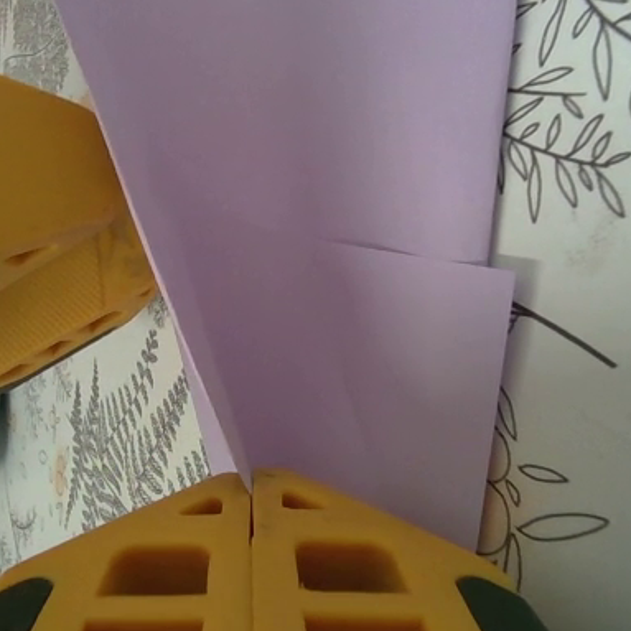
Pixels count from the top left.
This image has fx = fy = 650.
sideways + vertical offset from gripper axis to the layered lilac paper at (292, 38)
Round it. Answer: It's 1 cm to the right and 6 cm up.
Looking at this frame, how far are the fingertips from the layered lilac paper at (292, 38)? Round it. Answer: It's 7 cm.
